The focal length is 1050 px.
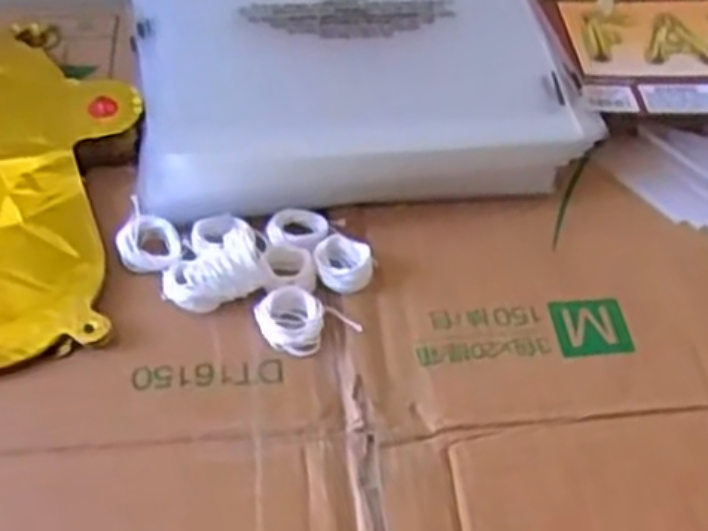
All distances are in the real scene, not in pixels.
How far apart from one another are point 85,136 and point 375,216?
0.154m

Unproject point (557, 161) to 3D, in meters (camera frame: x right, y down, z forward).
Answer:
(0.101, -0.052, 0.518)

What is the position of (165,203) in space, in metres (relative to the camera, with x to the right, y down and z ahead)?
(-0.089, -0.030, 0.506)

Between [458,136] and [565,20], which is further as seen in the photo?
[565,20]

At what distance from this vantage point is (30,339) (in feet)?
1.519

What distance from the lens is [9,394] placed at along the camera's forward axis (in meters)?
0.448

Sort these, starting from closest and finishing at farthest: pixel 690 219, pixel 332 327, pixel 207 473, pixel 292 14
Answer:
pixel 207 473
pixel 332 327
pixel 690 219
pixel 292 14

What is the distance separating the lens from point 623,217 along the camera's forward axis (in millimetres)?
522

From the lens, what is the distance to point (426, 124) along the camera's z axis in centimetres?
52.8

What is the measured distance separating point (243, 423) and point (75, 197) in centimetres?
15.7

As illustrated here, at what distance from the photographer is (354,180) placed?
0.523m

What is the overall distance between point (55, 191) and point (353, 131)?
0.149 m

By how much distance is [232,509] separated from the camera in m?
0.409

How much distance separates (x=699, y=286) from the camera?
491mm

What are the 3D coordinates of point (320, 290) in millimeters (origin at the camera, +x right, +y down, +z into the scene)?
(-15, 12, 487)

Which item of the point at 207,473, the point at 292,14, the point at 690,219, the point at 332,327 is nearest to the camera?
the point at 207,473

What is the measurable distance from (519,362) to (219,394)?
5.19 inches

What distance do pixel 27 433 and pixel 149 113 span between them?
0.623 ft

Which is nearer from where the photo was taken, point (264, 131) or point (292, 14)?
point (264, 131)

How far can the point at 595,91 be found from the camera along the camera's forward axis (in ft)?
1.821

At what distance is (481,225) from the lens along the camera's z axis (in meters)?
0.523

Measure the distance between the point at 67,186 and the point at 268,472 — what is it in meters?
0.192

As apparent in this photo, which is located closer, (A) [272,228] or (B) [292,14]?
(A) [272,228]
